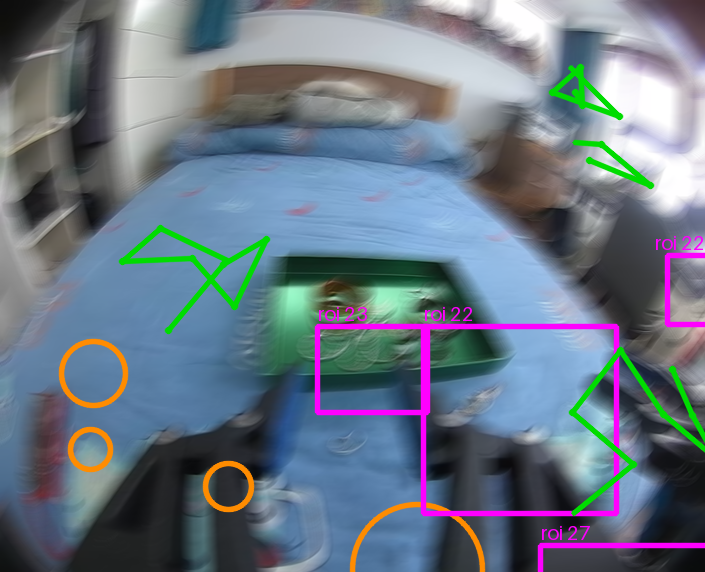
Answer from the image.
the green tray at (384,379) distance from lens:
28 centimeters.
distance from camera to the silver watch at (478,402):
29 centimeters.
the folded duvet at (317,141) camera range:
108 centimeters.
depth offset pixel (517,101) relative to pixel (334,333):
89 centimeters.
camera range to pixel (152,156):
109 centimeters.
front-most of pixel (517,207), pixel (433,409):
Pixel (433,409).
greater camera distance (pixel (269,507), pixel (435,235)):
Pixel (435,235).
